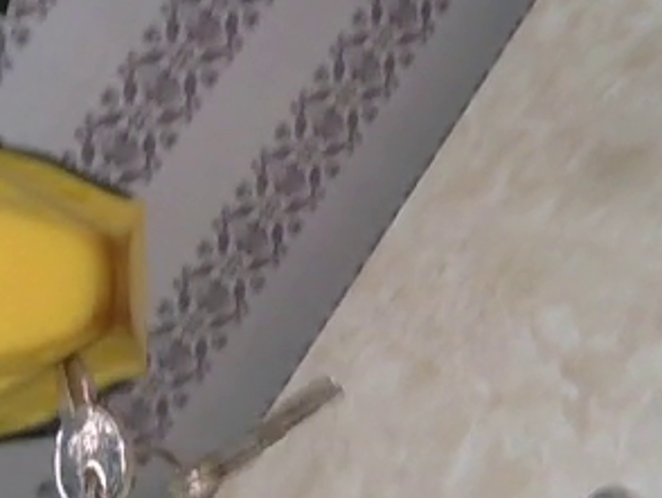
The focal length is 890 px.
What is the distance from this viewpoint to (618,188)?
51.8 cm

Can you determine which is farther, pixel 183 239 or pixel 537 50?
pixel 183 239

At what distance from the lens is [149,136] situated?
2.380 ft

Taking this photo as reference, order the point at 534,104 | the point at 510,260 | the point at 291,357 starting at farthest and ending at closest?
the point at 291,357, the point at 534,104, the point at 510,260

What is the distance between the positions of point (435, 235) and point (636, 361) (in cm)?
25.1

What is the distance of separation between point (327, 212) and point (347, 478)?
11.13 inches

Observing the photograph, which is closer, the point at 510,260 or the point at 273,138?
the point at 510,260

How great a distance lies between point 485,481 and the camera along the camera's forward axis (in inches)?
18.57

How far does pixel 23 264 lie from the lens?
0.13 metres

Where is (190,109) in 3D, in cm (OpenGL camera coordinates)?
(-11.5, 11.4, -73.4)

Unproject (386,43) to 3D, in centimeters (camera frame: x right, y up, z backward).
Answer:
(4.9, 18.1, -78.7)

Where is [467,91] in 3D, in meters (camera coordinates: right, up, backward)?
(0.127, 0.146, -0.822)

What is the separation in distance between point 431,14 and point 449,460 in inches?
17.50

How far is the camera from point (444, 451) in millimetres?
512

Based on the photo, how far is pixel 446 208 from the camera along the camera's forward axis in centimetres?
67.1

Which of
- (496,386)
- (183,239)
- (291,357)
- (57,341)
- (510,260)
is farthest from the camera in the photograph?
(291,357)

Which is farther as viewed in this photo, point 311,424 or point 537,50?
point 537,50

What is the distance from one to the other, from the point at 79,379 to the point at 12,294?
0.70 inches

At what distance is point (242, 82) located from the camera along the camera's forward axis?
29.39 inches

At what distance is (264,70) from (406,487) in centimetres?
38.5

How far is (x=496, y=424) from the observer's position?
1.605 feet

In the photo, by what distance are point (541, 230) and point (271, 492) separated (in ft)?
0.90

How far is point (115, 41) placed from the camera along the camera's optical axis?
704 mm
